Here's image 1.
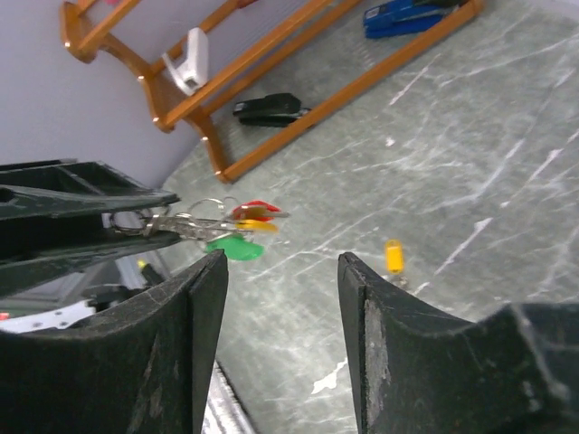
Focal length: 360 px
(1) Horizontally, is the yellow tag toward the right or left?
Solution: right
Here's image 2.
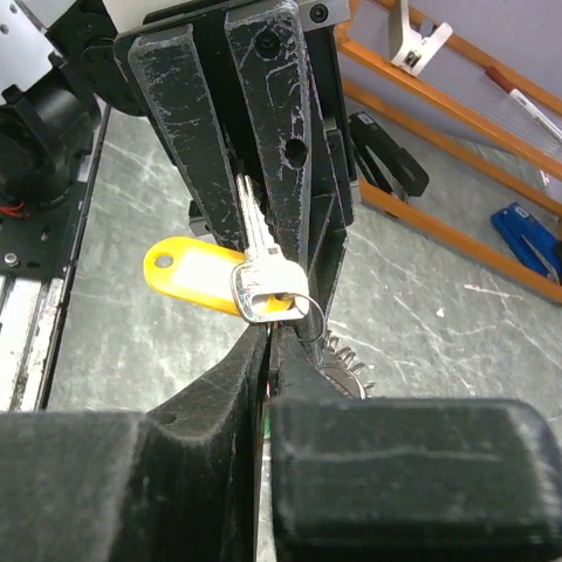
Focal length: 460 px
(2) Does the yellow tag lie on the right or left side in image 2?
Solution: left
